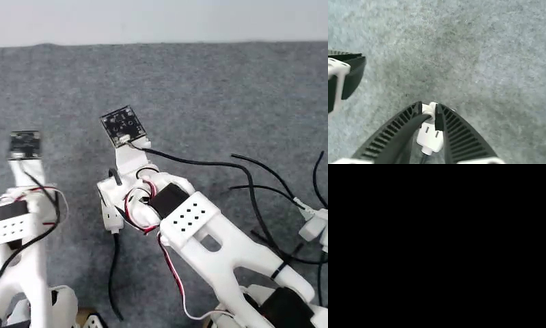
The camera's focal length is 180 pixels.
**Question:** How far off is the point at (391, 108) from the white two-prong plug located at (429, 134)?
**Answer:** The distance is about 2.7 in.

**Question:** Could you check if the white two-prong plug located at (429, 134) is closer to the camera than 10 in?
**Answer:** Yep.

**Question:** Straight-line distance, the point at (481, 33) to the point at (469, 24)?
**Answer:** Roughly 0.8 in in a straight line.

**Question:** How far apart, point to point, are the point at (403, 88) and the point at (433, 99)?
**Answer:** Roughly 1.8 in in a straight line.

**Question:** What's the range from the camera to the point at (391, 108)?
**Answer:** 9.2 in.

**Question:** The point at (452, 104) to the point at (487, 83), how far?
**Answer:** roughly 1.9 in

**Question:** What's the depth of the point at (433, 99) in this frame?
**Answer:** I'd say 8.9 in.

**Question:** Estimate how far from the lens the point at (481, 33) is.
**Answer:** The point at (481, 33) sits about 8.9 in away.

